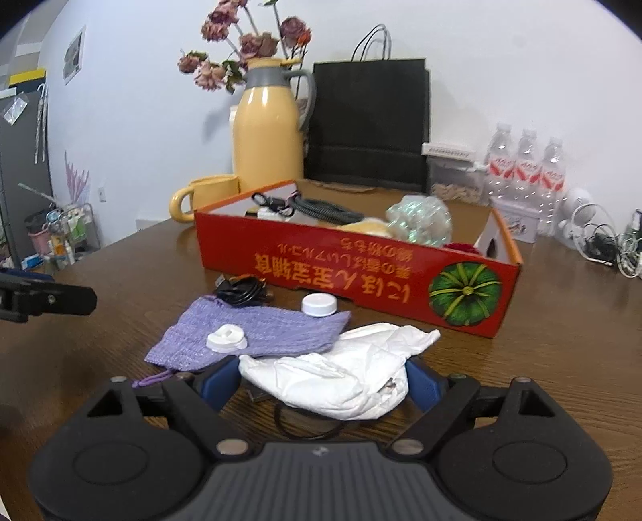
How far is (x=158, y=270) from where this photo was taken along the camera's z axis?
0.34 metres

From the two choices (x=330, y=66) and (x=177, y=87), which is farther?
(x=177, y=87)

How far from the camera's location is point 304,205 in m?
0.31

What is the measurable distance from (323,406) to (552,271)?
1.451 ft

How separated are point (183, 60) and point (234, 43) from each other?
21.7cm

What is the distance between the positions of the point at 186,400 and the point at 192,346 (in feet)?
0.48

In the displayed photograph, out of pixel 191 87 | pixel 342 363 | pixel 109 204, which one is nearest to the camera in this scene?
pixel 342 363

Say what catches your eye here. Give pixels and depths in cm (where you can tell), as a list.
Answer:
- crumpled white cloth (333, 376): 12.3 cm
- red box (361, 276): 25.2 cm
- purple knit pouch (257, 332): 22.9 cm
- small white cap (226, 338): 20.8 cm
- black USB cable (242, 290)

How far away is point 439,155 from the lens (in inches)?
18.22

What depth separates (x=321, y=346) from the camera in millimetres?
143

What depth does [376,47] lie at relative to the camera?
525mm

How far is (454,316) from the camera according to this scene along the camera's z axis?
230 mm

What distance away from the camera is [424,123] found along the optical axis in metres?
0.48

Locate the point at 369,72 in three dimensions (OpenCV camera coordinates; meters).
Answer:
(0.097, -0.438, 0.482)

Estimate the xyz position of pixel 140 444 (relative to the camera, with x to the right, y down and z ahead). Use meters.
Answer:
(-0.039, 0.033, 0.049)

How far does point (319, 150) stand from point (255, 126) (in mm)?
172

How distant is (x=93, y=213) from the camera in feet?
4.51

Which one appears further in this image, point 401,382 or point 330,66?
point 330,66
